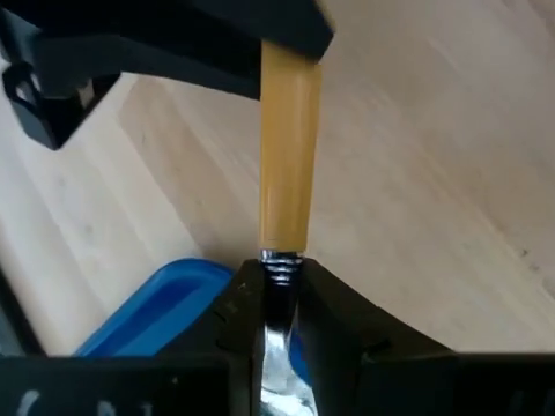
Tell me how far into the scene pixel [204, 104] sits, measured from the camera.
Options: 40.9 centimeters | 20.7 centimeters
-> 20.7 centimeters
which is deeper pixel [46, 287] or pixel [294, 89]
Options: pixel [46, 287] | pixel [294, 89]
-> pixel [46, 287]
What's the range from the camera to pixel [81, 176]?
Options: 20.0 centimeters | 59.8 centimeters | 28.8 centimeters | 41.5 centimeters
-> 28.8 centimeters
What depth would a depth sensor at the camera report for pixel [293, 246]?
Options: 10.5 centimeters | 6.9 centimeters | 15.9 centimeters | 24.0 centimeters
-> 10.5 centimeters
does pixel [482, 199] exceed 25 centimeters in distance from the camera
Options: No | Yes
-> No
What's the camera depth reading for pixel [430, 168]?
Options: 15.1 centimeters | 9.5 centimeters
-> 15.1 centimeters
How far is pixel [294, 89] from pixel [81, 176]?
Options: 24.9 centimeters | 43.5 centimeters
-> 24.9 centimeters
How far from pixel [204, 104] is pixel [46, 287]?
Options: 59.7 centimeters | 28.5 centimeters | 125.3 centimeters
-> 28.5 centimeters
